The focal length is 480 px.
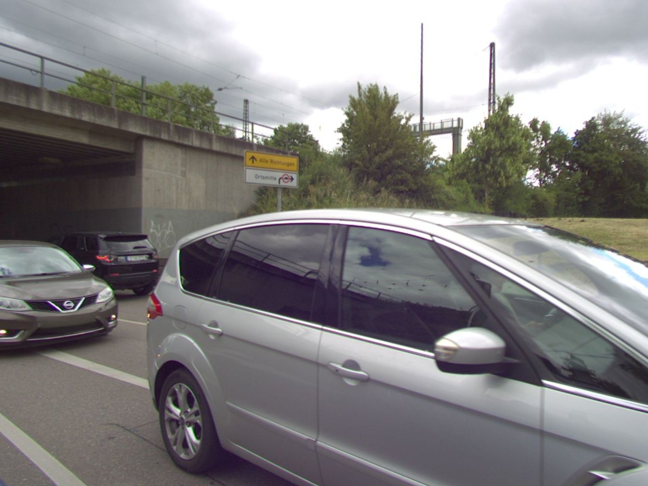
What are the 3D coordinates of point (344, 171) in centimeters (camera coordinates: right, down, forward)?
(114, -365, 2534)

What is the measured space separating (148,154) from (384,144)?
38.2 ft

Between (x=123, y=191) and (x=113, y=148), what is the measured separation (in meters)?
1.81

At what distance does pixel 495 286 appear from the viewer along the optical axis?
2.87m

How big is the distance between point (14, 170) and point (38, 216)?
3042 mm

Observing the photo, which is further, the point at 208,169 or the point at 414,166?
the point at 414,166

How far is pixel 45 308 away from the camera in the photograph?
7041 mm

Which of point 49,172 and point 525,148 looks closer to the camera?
point 525,148

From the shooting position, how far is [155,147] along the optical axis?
63.6ft

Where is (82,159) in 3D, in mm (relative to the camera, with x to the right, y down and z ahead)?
(-9862, -3349, 20715)

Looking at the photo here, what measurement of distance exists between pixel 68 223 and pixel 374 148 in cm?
1417

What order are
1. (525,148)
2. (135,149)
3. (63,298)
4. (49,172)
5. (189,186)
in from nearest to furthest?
(63,298)
(525,148)
(135,149)
(189,186)
(49,172)

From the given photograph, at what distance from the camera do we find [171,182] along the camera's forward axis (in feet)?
65.8

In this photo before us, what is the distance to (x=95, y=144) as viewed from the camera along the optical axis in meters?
17.9

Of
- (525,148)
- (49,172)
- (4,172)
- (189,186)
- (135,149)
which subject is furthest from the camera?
(4,172)

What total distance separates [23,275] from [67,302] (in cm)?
216

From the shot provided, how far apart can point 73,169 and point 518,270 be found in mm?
23035

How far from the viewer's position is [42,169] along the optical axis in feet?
75.1

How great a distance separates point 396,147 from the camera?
25.1m

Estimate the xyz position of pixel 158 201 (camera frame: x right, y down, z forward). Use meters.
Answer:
(-6.43, -1.60, 19.56)

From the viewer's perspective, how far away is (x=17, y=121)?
51.9ft

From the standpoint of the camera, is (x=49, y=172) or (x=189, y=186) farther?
(x=49, y=172)

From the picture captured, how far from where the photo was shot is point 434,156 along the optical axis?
90.4 ft
